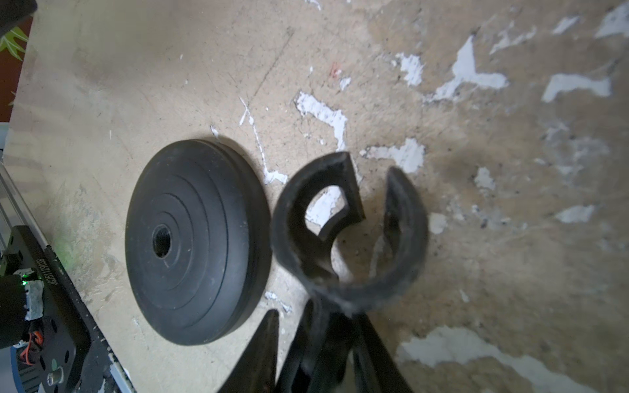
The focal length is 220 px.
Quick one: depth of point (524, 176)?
Looks like 77 mm.
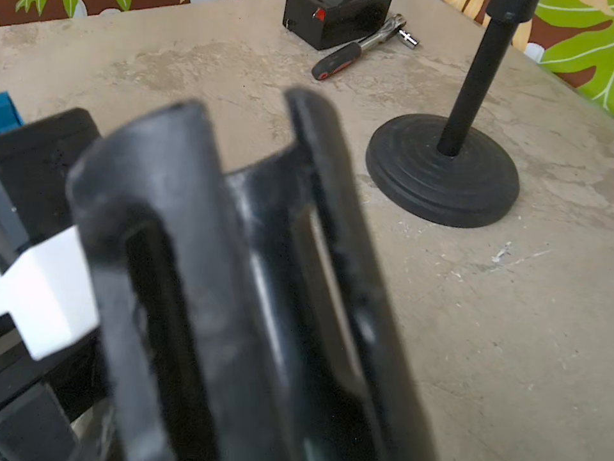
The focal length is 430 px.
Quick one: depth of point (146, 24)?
Looks like 485 mm.
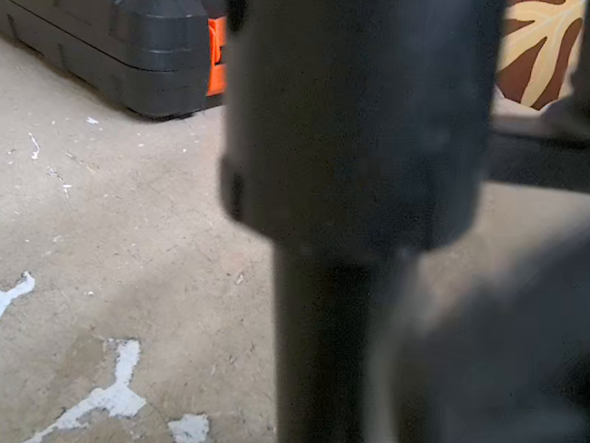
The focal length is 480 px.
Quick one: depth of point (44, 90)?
Looks like 357 mm.
